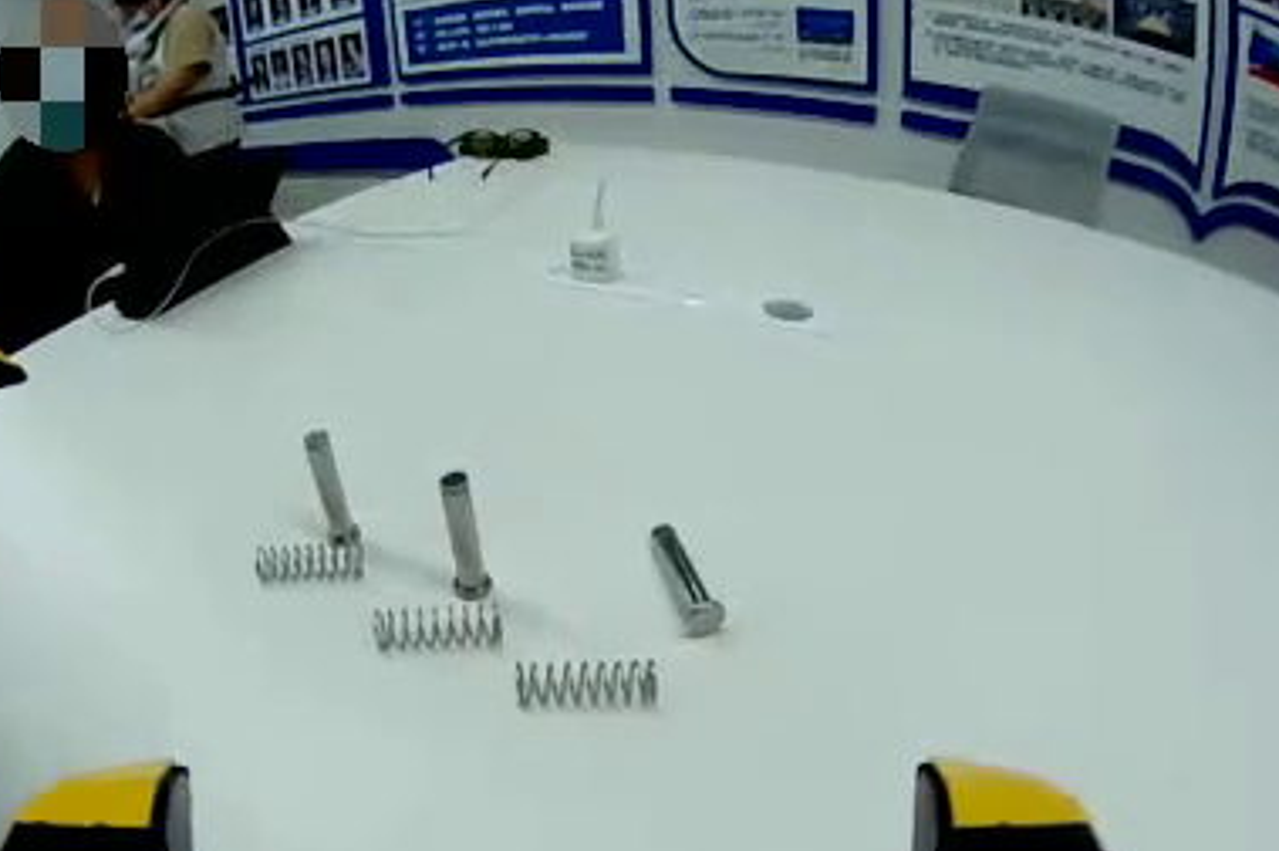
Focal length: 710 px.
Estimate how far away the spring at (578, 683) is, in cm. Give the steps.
Actual size ≈ 5.1 cm
Edges: (518, 683), (656, 683)
Size in pixels = 656 - 518 = 138 px
Distance = focal length × actual size / size in pixels = 710 × 5.1 / 138 = 26.2 cm
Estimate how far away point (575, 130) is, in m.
2.476
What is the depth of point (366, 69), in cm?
282.6
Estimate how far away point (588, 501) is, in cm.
34.8
